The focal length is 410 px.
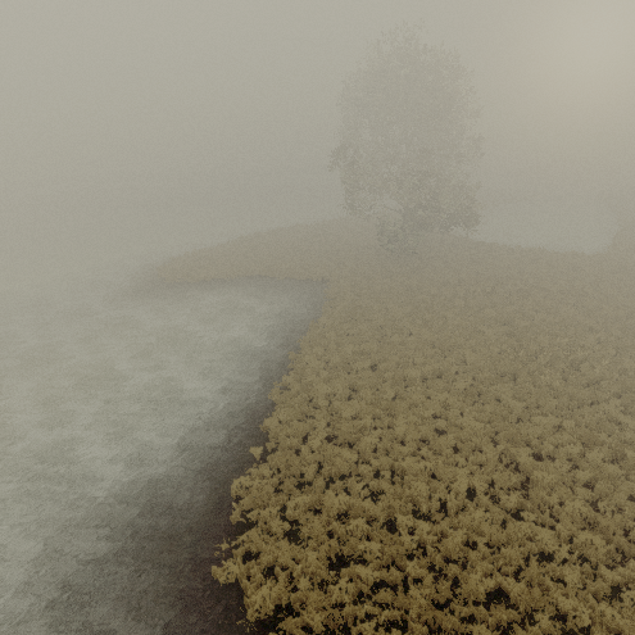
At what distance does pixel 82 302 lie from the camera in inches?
1293

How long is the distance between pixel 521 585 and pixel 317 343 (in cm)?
1455

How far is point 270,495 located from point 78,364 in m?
15.7

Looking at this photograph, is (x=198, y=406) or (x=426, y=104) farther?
(x=426, y=104)

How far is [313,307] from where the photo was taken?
1124 inches

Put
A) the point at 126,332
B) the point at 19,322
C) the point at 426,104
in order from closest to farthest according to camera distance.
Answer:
the point at 126,332 < the point at 19,322 < the point at 426,104

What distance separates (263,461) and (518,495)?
8550 millimetres

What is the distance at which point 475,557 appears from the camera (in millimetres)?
10517

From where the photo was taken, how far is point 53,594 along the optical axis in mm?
11335

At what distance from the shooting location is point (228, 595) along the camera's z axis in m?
10.7

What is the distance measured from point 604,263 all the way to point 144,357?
34395mm

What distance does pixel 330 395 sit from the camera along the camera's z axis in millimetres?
18219

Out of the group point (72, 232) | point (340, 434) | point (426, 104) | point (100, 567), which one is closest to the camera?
point (100, 567)

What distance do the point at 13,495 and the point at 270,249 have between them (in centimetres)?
3092

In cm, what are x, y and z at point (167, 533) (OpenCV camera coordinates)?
(-441, 638, 1267)

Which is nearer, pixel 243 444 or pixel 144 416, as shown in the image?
pixel 243 444

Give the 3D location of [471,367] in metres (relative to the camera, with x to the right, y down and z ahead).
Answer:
(7.34, 2.35, 19.14)

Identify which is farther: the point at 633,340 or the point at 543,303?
the point at 543,303
